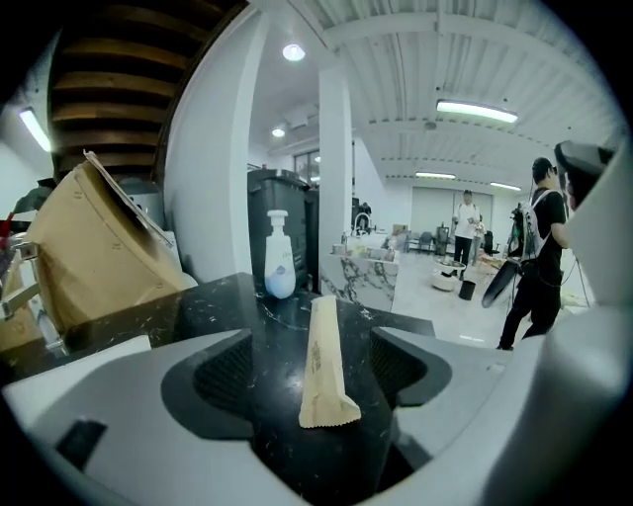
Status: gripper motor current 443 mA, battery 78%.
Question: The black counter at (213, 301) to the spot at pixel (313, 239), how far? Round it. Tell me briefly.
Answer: The black counter at (213, 301) and the spot at pixel (313, 239) are 1.30 meters apart.

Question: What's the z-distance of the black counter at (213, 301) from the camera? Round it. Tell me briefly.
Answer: The black counter at (213, 301) appears at a camera distance of 0.27 meters.

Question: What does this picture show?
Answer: A fisheye view from a gripper shows a speckled black counter with a tan paper packet and a white pump bottle, in a bright white room with people in the background.

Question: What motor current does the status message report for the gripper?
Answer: 443 mA

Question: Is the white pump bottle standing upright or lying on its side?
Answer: The bottle is standing upright.

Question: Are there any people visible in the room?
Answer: Yes, there are.

